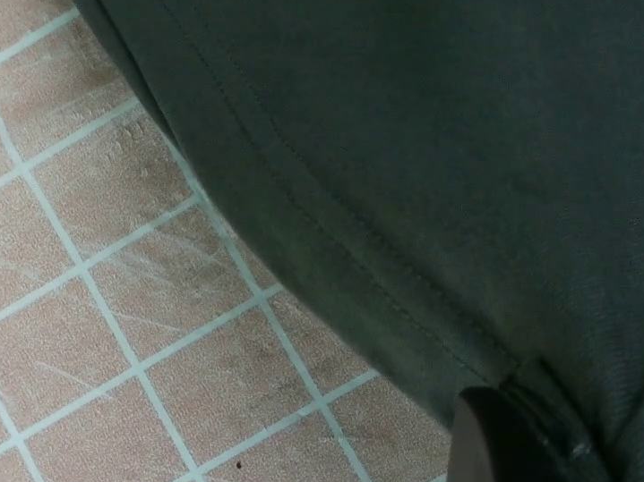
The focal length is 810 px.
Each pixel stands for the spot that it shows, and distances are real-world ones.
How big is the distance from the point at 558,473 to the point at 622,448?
0.038 ft

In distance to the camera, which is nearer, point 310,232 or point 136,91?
point 310,232

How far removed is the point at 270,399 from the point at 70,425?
2.70 inches

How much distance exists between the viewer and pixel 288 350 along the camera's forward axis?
0.267 metres

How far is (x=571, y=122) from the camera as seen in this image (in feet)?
0.722

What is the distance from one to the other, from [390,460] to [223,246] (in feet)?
0.290

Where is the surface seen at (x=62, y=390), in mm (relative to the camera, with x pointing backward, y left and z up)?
(-266, 88, -51)

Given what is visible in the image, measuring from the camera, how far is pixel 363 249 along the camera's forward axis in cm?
20.9

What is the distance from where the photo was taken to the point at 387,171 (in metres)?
0.221

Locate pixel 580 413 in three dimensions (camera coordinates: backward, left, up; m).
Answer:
(-0.111, -0.034, -0.023)

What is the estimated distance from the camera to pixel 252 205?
0.748ft

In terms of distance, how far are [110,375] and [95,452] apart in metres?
0.027

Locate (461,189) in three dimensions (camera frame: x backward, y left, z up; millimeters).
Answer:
(-215, -36, 13)

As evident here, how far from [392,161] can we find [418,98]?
0.072 feet

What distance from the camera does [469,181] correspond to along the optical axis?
21.6 cm

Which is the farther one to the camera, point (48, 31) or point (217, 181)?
point (48, 31)

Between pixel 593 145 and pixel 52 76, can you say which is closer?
pixel 593 145

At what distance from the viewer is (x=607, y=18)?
23.1 cm

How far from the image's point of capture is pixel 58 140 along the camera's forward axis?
0.271m

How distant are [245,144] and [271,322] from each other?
0.066 meters

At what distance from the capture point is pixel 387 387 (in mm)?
266
